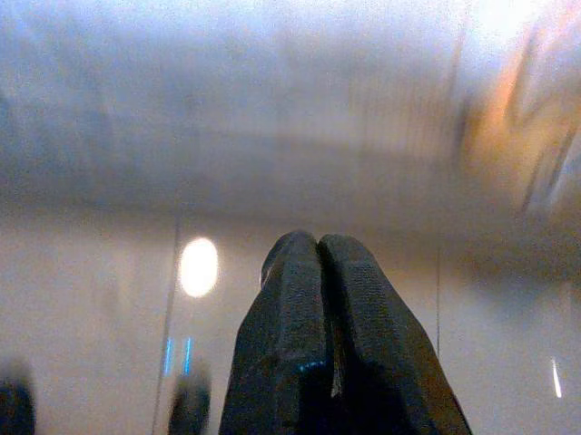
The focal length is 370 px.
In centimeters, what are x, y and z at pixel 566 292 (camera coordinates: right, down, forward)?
(65.2, 17.6, 87.0)

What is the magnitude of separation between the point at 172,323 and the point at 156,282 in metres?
0.08

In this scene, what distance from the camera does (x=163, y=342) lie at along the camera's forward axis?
68.6cm

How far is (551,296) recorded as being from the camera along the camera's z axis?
2.828 ft

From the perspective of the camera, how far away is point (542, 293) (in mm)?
859

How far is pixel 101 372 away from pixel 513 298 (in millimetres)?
874

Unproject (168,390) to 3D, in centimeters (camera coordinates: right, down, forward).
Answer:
(-22.2, 31.6, 67.7)

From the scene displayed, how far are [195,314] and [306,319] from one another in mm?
686

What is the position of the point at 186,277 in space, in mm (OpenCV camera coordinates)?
(-200, 118, 717)

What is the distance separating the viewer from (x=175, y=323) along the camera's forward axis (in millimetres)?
694

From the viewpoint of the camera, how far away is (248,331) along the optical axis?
0.215 feet

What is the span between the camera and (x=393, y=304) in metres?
0.07

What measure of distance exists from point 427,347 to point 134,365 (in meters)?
0.73

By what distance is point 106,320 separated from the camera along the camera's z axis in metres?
0.68

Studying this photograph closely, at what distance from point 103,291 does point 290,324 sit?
730mm

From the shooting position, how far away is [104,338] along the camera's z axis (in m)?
0.67

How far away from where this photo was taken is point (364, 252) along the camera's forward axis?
8.3 centimetres
